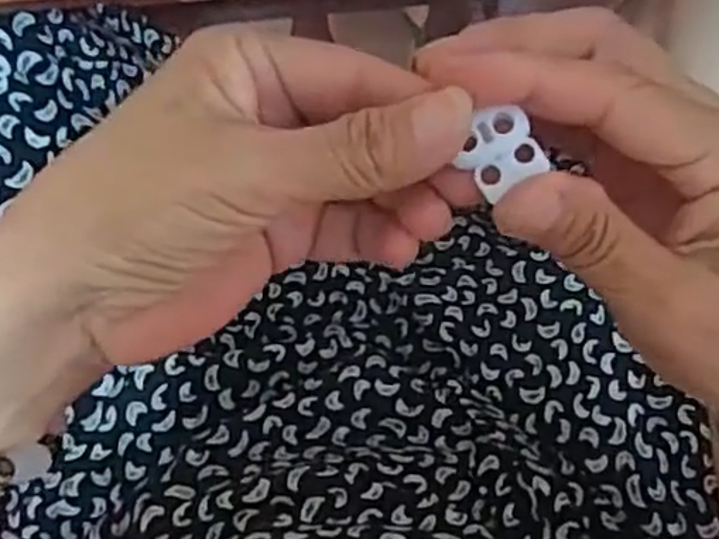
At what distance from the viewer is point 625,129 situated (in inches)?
8.54

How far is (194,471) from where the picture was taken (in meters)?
0.413

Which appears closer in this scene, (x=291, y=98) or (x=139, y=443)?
(x=291, y=98)

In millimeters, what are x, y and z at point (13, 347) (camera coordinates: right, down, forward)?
(-84, 19, 222)

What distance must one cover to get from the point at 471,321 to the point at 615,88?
26.7 centimetres

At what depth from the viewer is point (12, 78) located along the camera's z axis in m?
0.421

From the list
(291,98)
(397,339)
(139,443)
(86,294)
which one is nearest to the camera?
(86,294)

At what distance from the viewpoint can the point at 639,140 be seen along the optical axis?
0.715 ft

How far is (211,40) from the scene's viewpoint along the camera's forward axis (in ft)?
0.772

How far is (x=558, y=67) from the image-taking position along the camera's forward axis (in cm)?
21.5

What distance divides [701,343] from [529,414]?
0.736ft

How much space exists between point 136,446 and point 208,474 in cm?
4.3

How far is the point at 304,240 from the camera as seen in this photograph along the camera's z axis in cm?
26.4

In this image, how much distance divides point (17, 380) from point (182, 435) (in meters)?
0.221

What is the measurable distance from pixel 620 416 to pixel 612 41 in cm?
25.1

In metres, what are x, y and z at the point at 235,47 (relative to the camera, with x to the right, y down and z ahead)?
(-0.033, -0.060, 0.234)

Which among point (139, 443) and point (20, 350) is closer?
point (20, 350)

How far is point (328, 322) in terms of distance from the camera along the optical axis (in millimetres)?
506

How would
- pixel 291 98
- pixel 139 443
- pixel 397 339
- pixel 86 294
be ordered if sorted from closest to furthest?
pixel 86 294, pixel 291 98, pixel 139 443, pixel 397 339

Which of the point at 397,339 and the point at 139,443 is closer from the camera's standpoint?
the point at 139,443

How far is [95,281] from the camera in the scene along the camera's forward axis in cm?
21.1

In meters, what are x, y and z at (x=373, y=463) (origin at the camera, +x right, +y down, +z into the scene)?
(0.007, 0.090, 0.410)

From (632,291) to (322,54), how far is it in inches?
4.09
